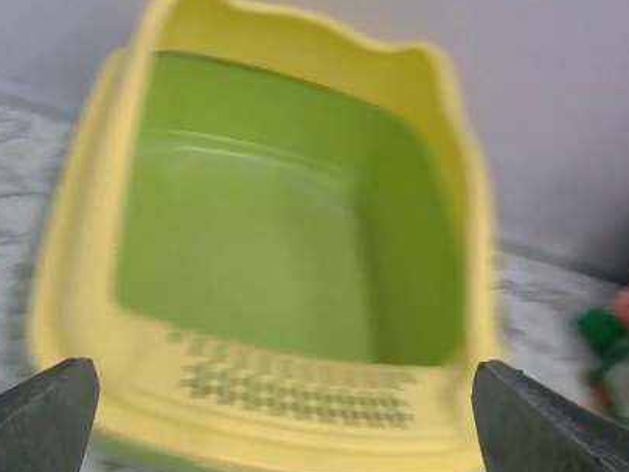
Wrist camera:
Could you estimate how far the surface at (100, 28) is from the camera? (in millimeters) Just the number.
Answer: 556
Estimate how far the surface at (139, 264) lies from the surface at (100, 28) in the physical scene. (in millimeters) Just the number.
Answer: 210
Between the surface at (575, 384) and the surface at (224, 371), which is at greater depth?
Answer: surface at (575, 384)
